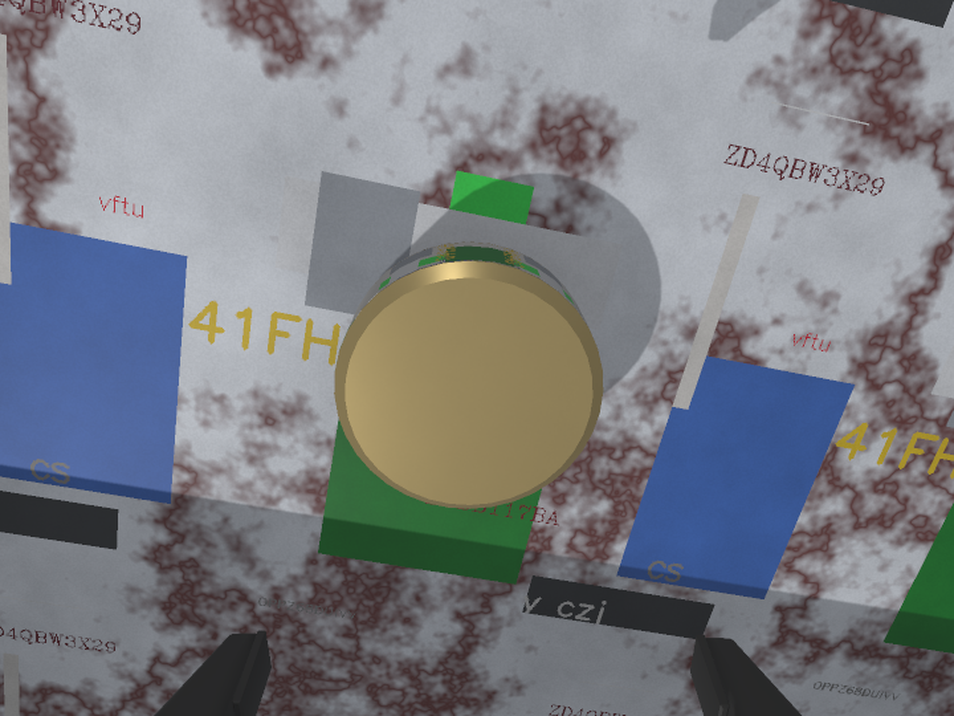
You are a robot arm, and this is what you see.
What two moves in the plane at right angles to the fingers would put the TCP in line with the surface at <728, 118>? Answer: 7.8 cm right, 6.7 cm up
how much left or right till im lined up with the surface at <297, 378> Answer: 6.6 cm left
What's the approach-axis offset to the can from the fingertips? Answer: 11.0 cm
